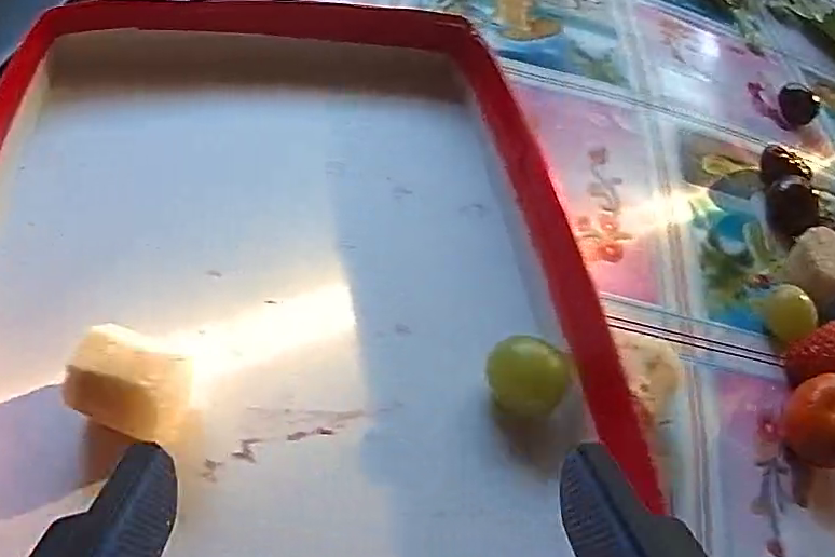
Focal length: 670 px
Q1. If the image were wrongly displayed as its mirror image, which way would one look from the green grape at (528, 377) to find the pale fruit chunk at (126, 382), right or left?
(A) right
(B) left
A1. (A) right

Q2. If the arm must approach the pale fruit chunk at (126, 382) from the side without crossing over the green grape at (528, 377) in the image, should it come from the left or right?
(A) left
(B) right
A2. (A) left

